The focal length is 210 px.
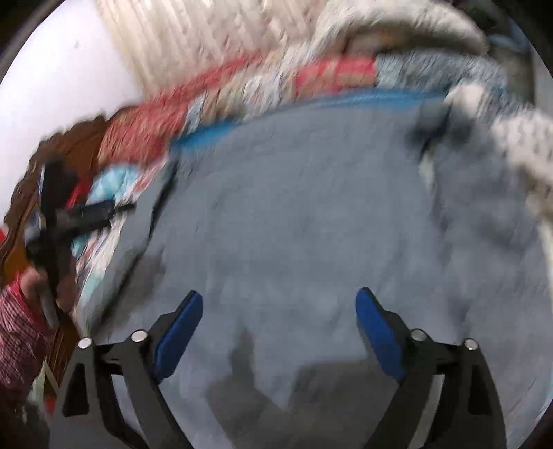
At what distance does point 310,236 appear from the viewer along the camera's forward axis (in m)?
0.197

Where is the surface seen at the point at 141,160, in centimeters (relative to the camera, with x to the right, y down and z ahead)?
(-66.1, -36.5, 82.5)

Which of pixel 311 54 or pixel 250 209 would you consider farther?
pixel 311 54

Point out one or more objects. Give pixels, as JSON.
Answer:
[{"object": "wooden headboard", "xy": [62, 152]}, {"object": "red patterned sleeve", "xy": [17, 331]}]

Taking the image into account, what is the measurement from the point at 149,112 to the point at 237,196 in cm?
108.5

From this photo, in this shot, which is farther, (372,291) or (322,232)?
(322,232)

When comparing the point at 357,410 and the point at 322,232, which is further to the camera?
the point at 322,232

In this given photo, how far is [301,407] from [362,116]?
40.9 cm

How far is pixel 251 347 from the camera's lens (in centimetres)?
14.8

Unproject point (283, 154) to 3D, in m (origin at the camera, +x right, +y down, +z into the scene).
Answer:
(0.008, -0.130, 0.322)

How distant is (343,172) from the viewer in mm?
238

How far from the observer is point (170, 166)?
0.441 m

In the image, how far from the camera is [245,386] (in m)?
0.129

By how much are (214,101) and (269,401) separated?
82.7 centimetres

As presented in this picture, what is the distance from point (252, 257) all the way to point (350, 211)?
4.15 inches

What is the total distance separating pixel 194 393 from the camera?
133mm

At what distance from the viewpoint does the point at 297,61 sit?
61.3cm

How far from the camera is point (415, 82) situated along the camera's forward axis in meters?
0.374
